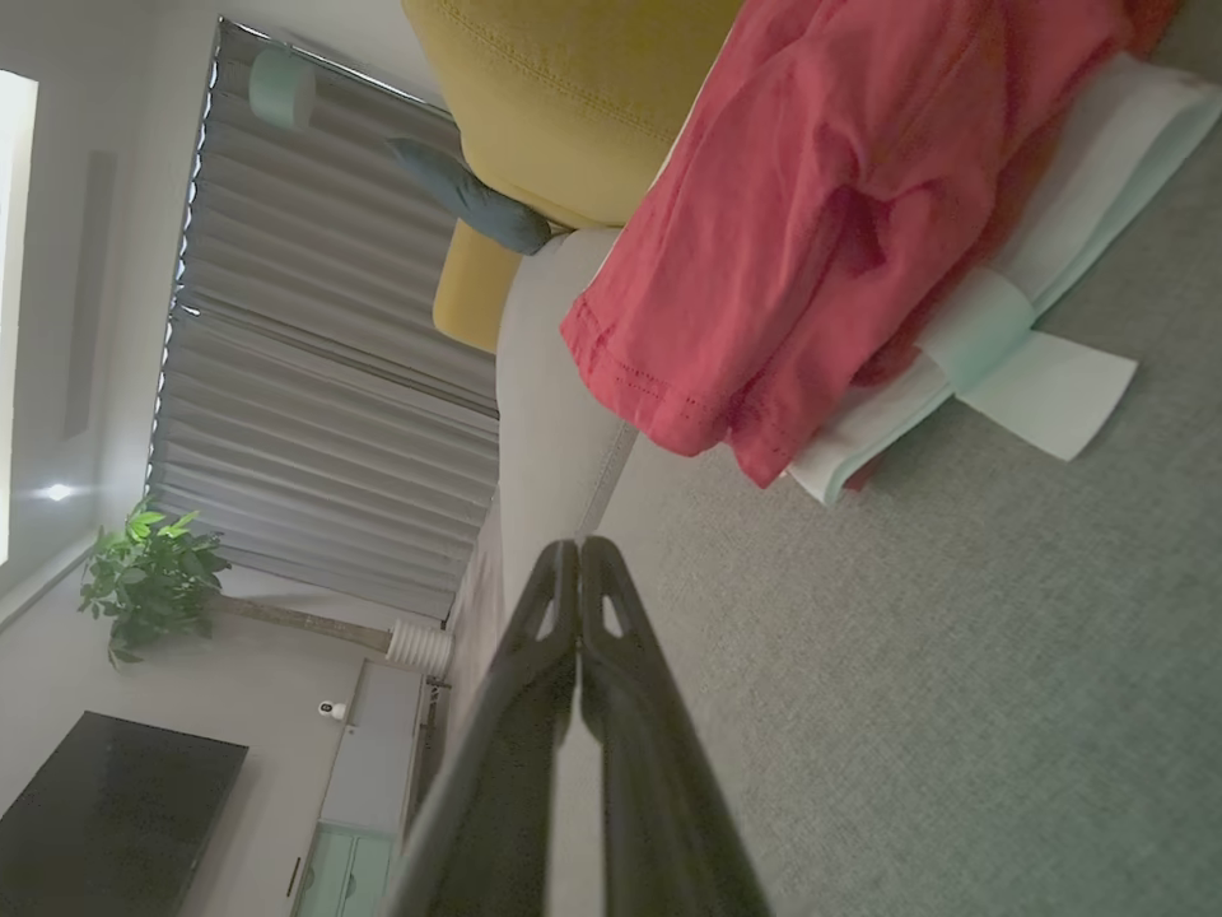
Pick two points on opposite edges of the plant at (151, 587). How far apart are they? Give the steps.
Physical size ≈ 75.1 cm
Edge pixels: (130, 663), (170, 522)
Size in pixels = √((170 - 130)² + (663 - 522)²) = 147 px
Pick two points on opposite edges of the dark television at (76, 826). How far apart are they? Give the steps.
Physical size ≈ 74.4 cm
Edge pixels: (15, 799), (191, 876)
Size in pixels = √((191 - 15)² + (876 - 799)²) = 192 px
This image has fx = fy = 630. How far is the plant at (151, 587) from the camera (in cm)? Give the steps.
Distance from the camera = focal length × physical size / size in pixels = 630 × 75.1 / 147 = 321.9 cm
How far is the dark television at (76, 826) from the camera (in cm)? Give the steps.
Distance from the camera = focal length × physical size / size in pixels = 630 × 74.4 / 192 = 244.1 cm
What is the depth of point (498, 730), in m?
0.068
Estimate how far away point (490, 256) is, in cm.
272.7
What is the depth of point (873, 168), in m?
0.148
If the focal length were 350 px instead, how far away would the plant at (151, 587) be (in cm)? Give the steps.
Distance from the camera = focal length × physical size / size in pixels = 350 × 75.1 / 147 = 178.8 cm
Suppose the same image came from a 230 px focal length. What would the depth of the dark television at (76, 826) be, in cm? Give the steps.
Distance from the camera = focal length × physical size / size in pixels = 230 × 74.4 / 192 = 89.1 cm
